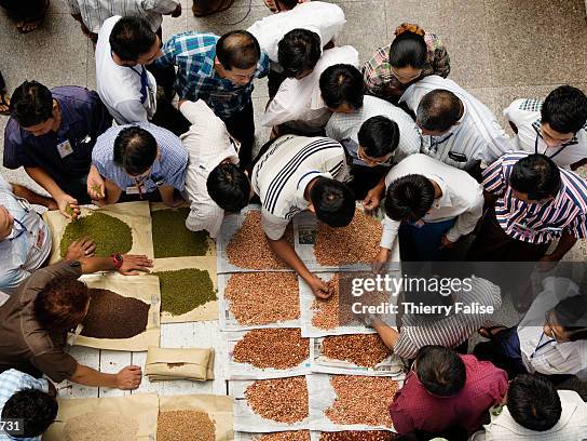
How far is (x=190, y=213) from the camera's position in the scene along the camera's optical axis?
9.66 feet

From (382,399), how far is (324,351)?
324 millimetres

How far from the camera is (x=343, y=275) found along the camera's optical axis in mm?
3037

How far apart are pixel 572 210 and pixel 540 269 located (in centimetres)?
70

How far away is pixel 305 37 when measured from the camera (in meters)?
2.83

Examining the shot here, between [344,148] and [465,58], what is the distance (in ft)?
4.74

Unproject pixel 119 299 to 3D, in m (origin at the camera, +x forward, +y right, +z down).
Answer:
(2.98, -0.81, 0.37)

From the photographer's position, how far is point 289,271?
305 centimetres

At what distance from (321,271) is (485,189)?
2.74 ft

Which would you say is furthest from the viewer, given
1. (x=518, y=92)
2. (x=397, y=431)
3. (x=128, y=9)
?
(x=518, y=92)

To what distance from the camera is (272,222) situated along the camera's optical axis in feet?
9.42

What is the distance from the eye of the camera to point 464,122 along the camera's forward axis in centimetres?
285

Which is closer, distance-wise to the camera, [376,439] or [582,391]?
[376,439]

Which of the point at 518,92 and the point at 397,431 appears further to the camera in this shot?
the point at 518,92

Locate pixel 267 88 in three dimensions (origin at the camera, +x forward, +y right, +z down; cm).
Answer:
(396, -16, -81)

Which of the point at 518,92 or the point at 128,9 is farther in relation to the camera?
the point at 518,92

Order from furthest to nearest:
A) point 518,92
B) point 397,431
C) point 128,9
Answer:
point 518,92 → point 128,9 → point 397,431

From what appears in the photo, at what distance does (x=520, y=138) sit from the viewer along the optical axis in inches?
116

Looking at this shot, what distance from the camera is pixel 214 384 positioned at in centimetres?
288

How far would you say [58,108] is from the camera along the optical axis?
9.44 ft

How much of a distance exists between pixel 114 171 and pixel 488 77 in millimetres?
2367

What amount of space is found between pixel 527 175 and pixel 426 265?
81 centimetres

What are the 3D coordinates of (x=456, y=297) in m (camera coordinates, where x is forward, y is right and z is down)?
(2.96, 0.74, 0.35)
